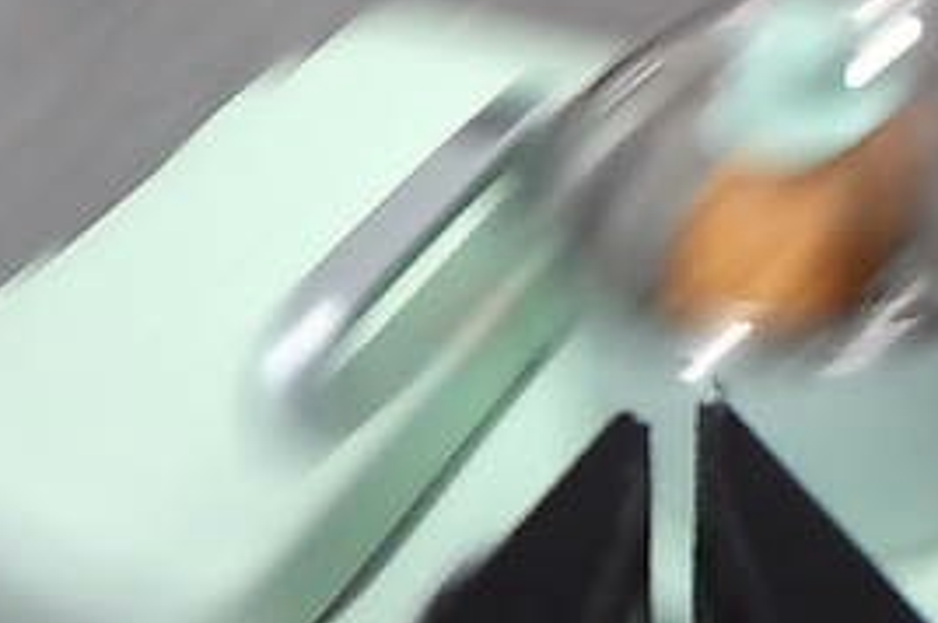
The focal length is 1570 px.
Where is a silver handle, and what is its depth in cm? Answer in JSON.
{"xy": [299, 362], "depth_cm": 44.7}
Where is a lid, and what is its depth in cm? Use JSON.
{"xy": [834, 159], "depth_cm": 44.2}
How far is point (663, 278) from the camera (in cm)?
46.8
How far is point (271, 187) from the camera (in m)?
0.563
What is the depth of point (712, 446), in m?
0.113
